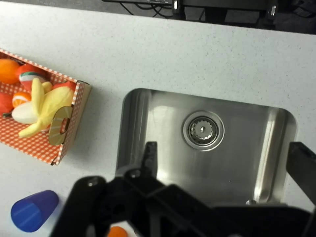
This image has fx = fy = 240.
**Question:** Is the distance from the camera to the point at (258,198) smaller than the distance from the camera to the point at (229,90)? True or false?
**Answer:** False

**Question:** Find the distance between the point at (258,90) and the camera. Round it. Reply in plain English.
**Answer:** Relative to the camera, the point at (258,90) sits at a depth of 49cm.

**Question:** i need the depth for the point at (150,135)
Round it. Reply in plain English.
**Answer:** The point at (150,135) appears at a camera distance of 71cm.

